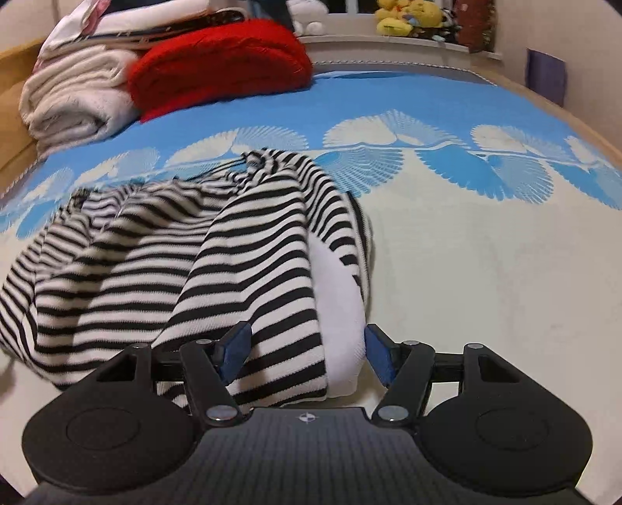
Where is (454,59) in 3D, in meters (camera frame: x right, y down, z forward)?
(0.691, -0.957, 1.008)

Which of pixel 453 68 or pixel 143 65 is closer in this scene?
pixel 143 65

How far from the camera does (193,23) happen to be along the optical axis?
2.107ft

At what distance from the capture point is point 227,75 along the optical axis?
703 mm

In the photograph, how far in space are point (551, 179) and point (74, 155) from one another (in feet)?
4.129

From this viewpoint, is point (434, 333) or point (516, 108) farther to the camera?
point (516, 108)

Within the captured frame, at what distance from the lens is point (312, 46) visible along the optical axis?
3.400 feet

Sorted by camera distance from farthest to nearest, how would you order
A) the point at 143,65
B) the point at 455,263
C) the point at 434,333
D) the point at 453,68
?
the point at 453,68, the point at 143,65, the point at 455,263, the point at 434,333

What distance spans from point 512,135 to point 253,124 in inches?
22.68

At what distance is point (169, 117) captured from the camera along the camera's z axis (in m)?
0.730

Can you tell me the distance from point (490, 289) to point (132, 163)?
67.3 cm

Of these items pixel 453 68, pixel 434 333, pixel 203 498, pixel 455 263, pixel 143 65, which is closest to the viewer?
pixel 203 498

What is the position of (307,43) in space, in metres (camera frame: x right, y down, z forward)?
(-0.009, -0.969, 1.031)

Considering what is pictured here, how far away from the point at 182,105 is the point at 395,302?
0.877m

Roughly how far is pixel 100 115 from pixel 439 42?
1427 millimetres

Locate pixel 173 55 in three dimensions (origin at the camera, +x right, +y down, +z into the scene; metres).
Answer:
(-0.393, -0.595, 0.617)

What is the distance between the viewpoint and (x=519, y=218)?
0.290 m

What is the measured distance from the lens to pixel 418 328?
21.2 cm

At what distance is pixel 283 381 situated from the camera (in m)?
0.129

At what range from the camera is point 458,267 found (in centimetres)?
24.9

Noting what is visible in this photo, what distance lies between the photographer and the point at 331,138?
47.6cm

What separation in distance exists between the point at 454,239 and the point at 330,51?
46.90 inches
